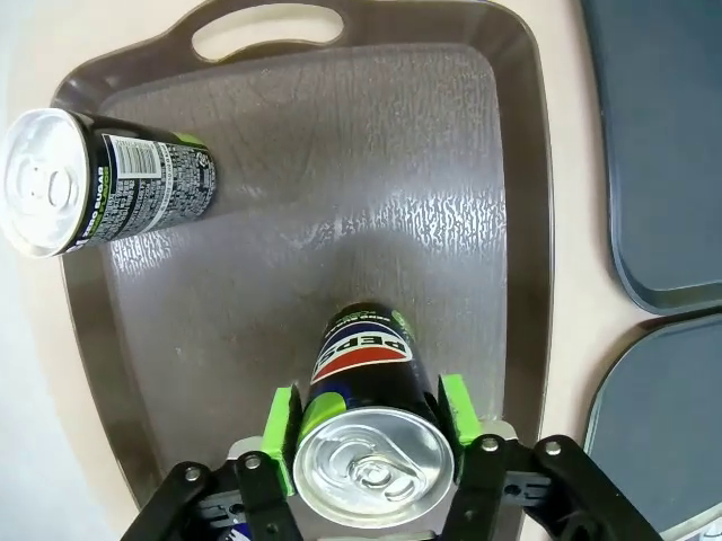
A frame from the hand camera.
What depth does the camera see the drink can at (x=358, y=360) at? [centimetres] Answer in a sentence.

I'd say 14.1cm.

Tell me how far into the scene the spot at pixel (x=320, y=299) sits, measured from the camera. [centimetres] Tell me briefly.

Looks like 22.9cm.

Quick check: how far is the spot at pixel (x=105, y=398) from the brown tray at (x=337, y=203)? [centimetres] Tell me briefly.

Looks like 20.3cm.

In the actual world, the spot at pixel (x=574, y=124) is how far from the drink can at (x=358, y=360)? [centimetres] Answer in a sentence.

I get 18.5cm.

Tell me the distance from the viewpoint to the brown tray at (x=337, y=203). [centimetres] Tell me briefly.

About 21.8cm.

